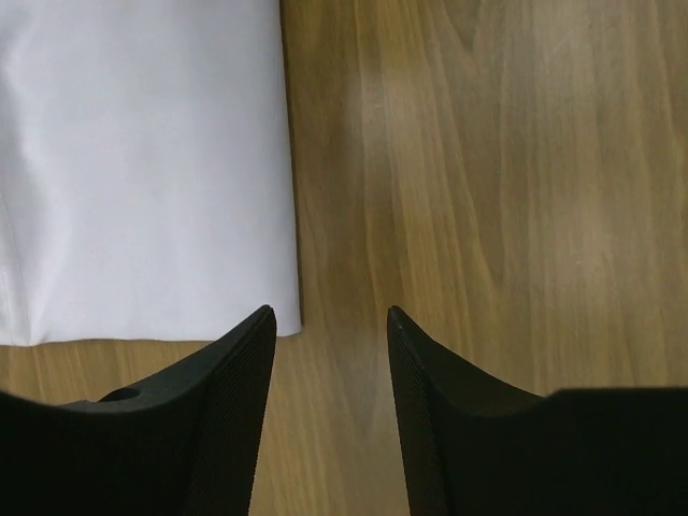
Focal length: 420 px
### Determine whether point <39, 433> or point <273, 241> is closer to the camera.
Looking at point <39, 433> and point <273, 241>, the camera sits closer to point <39, 433>.

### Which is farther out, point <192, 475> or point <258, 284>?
Comparing how far point <192, 475> and point <258, 284> are from the camera, the farther is point <258, 284>.

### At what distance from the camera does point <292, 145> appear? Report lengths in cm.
The range from the camera to point <292, 145> is 19.5 centimeters.

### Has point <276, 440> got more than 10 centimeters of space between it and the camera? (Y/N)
Y

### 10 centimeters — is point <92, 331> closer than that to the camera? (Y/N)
N

